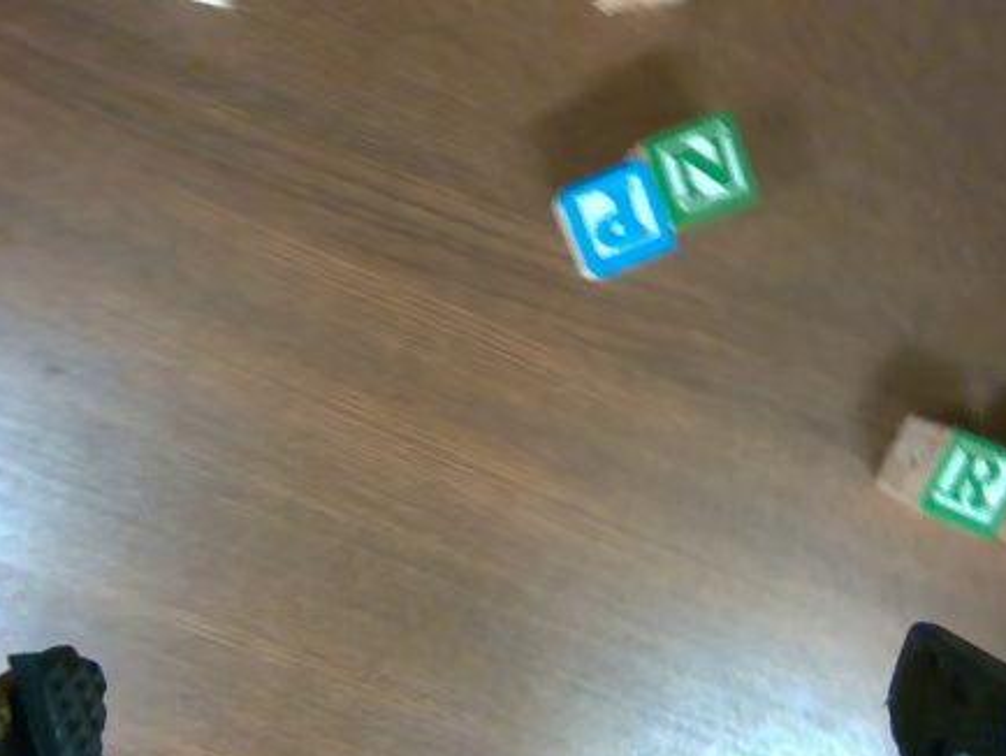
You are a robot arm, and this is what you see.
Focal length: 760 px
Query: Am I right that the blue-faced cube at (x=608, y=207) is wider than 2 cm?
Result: Yes
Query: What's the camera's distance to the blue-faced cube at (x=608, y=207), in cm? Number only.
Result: 25.0
